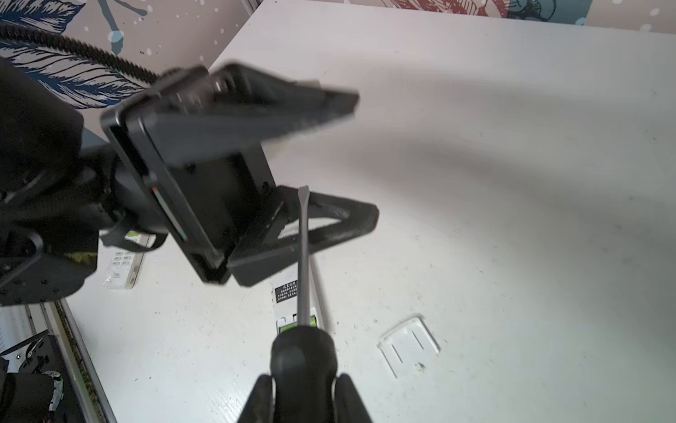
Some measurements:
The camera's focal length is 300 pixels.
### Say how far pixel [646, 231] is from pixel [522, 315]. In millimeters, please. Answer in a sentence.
The Euclidean distance from pixel [646, 231] to pixel [522, 315] measures 121 millimetres.

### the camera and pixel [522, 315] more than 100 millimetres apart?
yes

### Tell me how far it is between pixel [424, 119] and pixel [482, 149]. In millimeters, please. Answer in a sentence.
As the crow flies, pixel [424, 119] to pixel [482, 149] is 80 millimetres.

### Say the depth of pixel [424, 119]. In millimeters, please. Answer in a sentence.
The camera sees pixel [424, 119] at a depth of 409 millimetres.

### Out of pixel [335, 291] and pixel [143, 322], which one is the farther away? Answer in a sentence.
Of pixel [335, 291] and pixel [143, 322], the camera is farther from pixel [143, 322].

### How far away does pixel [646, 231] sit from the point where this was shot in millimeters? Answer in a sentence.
The distance between the lens and pixel [646, 231] is 291 millimetres.

